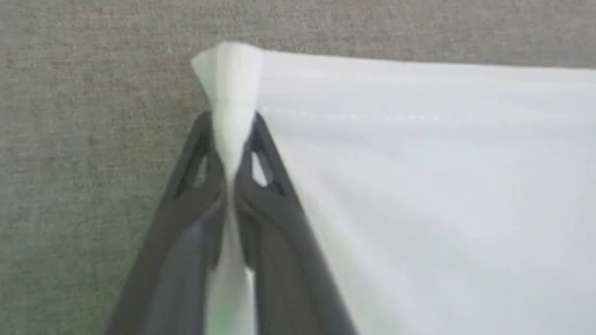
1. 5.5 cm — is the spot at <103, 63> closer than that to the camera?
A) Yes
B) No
B
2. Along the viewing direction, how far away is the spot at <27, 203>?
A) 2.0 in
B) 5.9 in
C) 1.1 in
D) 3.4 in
D
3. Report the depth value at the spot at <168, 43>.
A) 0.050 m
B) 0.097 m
B
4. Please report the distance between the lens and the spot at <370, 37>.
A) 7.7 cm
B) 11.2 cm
B
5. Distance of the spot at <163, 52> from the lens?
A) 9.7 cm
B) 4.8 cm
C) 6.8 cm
A
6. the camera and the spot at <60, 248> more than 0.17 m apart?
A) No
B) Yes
A
